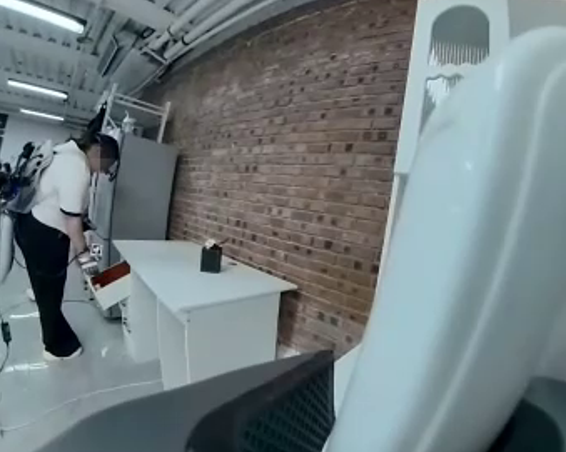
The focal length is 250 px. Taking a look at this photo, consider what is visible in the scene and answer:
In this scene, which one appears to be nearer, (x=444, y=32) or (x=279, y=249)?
(x=444, y=32)

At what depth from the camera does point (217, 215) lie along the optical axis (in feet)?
6.238

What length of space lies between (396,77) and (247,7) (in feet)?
4.842

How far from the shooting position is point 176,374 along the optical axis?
3.921 ft

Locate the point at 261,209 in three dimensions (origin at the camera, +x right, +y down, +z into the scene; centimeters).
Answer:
(-13.2, -10.0, 156.6)

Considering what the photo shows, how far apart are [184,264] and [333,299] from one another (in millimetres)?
843

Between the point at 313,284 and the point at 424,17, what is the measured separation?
124.3 cm

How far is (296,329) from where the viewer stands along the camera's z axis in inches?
52.69

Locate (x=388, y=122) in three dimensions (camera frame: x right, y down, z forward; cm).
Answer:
(45.2, -48.0, 102.0)

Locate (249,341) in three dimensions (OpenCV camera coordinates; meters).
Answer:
(-0.172, 0.522, 1.143)

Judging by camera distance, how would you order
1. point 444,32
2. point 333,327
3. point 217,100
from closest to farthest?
point 444,32 → point 333,327 → point 217,100

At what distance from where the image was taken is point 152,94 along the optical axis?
11.531 feet

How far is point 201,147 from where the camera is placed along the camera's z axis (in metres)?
2.172

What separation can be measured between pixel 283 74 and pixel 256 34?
695mm

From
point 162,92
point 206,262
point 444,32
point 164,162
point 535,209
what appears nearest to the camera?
point 535,209

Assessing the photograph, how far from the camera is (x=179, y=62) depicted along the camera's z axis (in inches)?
116.49

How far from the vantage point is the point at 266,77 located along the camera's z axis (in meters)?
1.663

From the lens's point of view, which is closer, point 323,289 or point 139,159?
point 323,289

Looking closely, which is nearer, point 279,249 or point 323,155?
point 323,155

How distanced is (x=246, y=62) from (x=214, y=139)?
2.147 ft

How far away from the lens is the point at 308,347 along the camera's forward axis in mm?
1280

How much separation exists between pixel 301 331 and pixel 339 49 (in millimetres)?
1592

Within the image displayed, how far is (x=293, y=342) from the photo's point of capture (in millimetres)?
1356
